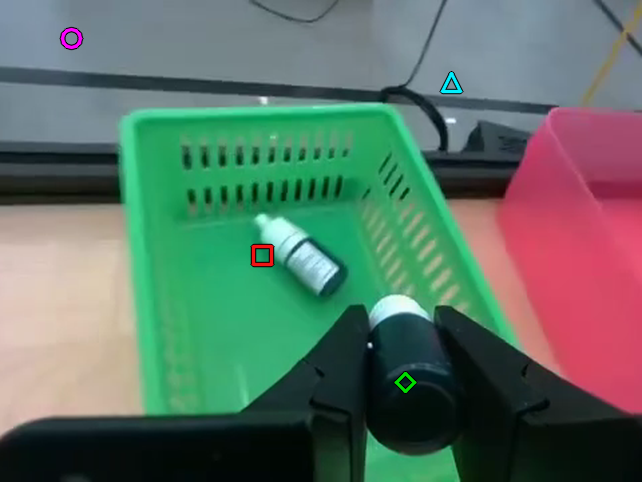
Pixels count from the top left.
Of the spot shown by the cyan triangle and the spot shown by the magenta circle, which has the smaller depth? The spot shown by the magenta circle, it seems.
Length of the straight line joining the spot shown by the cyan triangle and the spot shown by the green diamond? ~77.2 inches
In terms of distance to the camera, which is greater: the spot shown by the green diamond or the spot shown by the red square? The spot shown by the red square is further away.
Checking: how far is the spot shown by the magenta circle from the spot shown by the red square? Approximately 67.7 inches.
